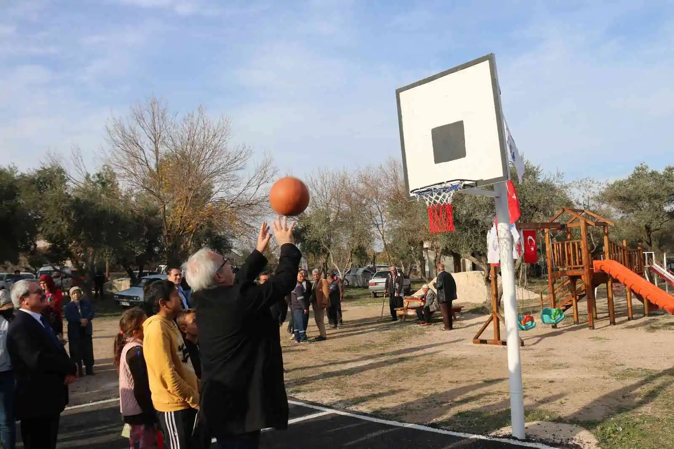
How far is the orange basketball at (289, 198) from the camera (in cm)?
382.6
